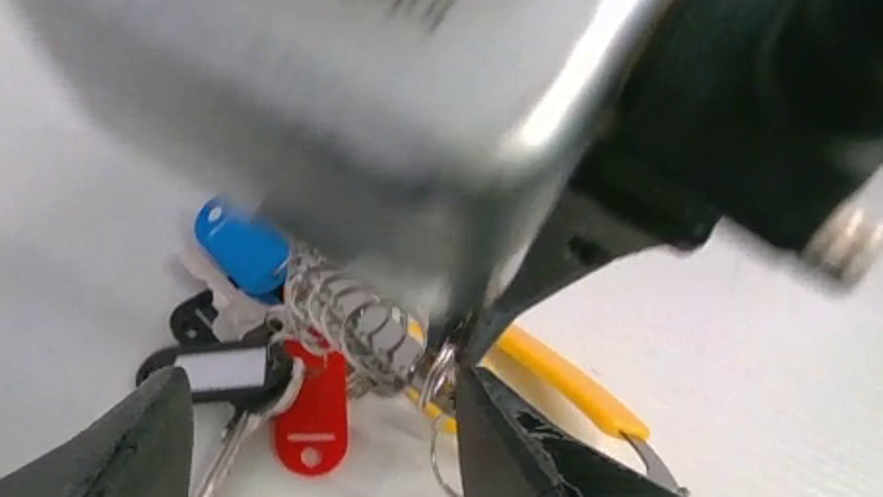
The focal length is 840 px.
Q: Based on this wrist cam shot, is the small blue-capped key located at 245,245 left of where the TCP is now? Write 1 for yes and 0 for no.
A: 1
